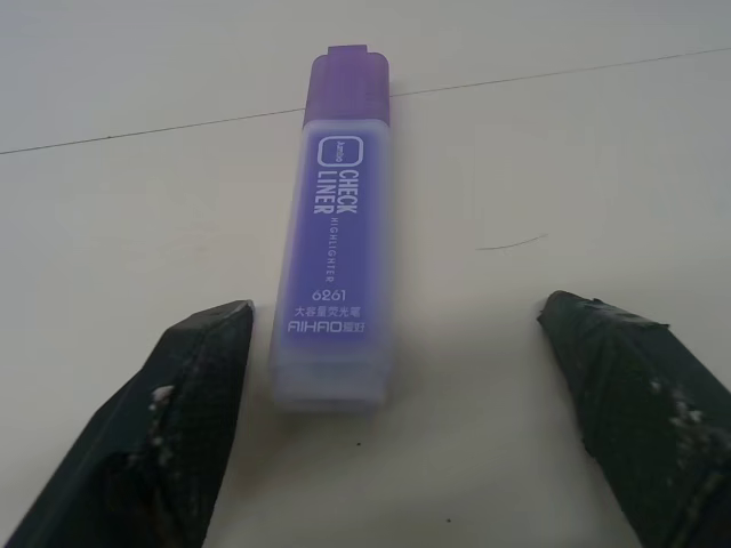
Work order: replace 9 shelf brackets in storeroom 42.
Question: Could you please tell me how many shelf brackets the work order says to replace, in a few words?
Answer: 9 shelf brackets

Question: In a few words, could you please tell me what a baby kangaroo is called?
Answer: A joey

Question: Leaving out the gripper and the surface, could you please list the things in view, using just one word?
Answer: Highlighter

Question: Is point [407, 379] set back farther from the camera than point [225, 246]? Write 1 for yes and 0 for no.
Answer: 0

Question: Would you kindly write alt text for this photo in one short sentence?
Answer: A purple highlighter lies on a pale surface between two dark gripper fingers.

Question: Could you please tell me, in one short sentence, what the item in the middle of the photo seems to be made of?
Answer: It seems to be made of plastic.

